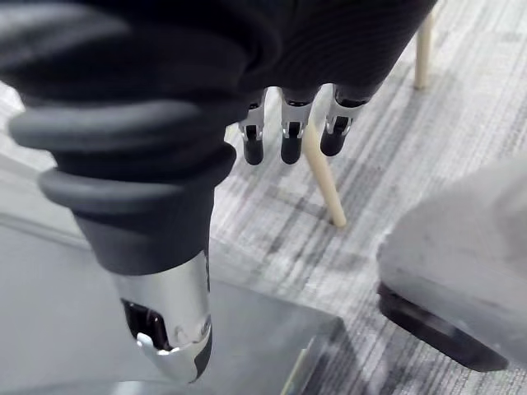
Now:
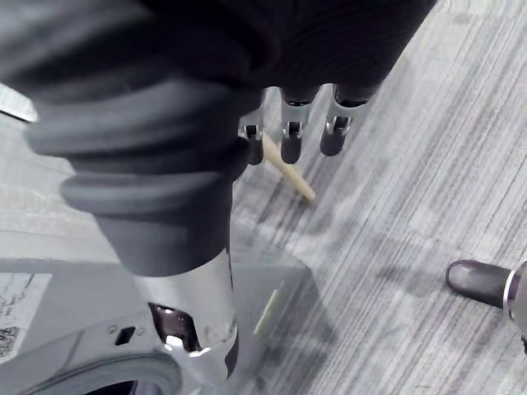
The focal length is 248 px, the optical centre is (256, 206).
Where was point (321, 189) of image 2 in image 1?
[353, 214]
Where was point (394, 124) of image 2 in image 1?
[445, 140]
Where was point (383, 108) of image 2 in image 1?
[429, 122]
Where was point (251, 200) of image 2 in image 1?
[261, 224]
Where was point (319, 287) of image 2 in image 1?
[357, 348]
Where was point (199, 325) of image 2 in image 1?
on the gripper
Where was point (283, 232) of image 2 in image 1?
[302, 266]
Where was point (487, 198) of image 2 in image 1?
out of view
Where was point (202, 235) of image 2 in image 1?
on the gripper
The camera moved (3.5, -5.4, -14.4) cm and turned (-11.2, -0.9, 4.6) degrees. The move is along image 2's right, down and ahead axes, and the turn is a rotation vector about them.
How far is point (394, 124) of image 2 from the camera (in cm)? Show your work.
Same point in image 1: (445, 140)
Lens distortion: small
Without the rotation = (445, 140) rotated by (11.2, 0.9, -4.6) degrees = (459, 66)
Shift in x = 459 − 394 = 65 px
Pixels from centre = 459 − 256 = 203 px
Depth = (focal length × move right − pixels from centre × move ahead) ÷ shift = (248 × 3.5 − 203 × (-14.4)) ÷ 65 = (868 − (-2923.2)) ÷ 65 = 3791.2 ÷ 65 = 58.3 cm
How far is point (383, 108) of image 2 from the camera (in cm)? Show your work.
Same point in image 1: (429, 122)
Lens distortion: small
Without the rotation = (429, 122) rotated by (11.2, 0.9, -4.6) degrees = (442, 46)
Shift in y = 46 − 108 = -62 px
Pixels from centre = 46 − 206 = -160 px
Depth = (focal length × move down − pixels from centre × move ahead) ÷ shift = (248 × (-5.4) − (-160) × (-14.4)) ÷ (-62) = (-1339.2 − 2304) ÷ (-62) = -3643.2 ÷ (-62) = 58.8 cm
